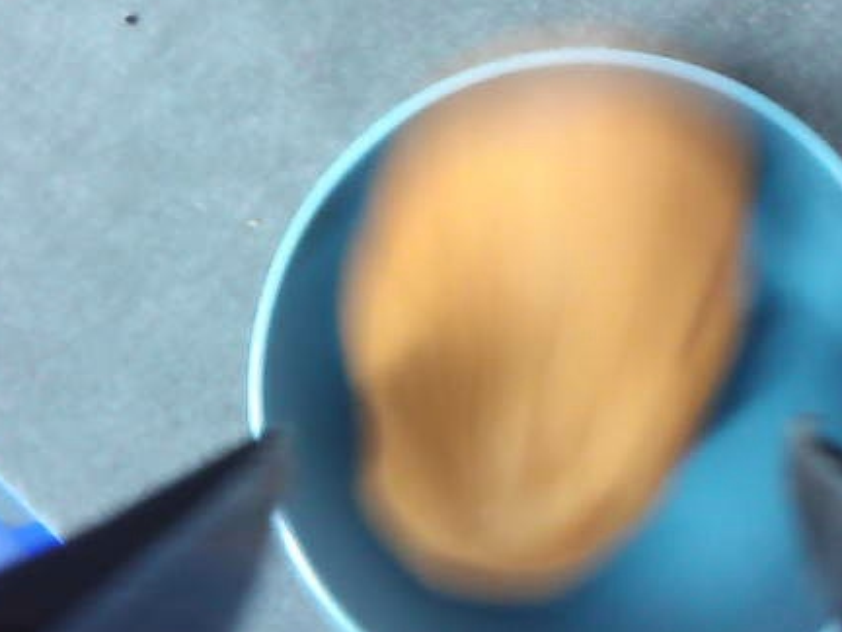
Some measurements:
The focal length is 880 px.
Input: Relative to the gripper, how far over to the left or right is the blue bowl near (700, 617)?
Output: right by 1.1in
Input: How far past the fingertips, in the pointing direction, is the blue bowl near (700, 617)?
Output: roughly 0.7in
